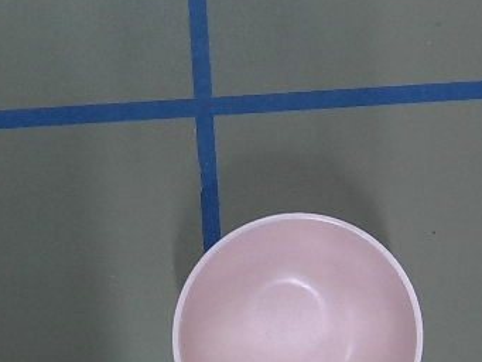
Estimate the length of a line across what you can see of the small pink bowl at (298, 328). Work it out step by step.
True size ~ 12.0 cm
Edges: (173, 337), (421, 337)
Apparent size = 421 - 173 = 248 px
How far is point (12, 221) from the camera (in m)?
0.38
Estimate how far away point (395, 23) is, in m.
0.38
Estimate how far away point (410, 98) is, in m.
0.38
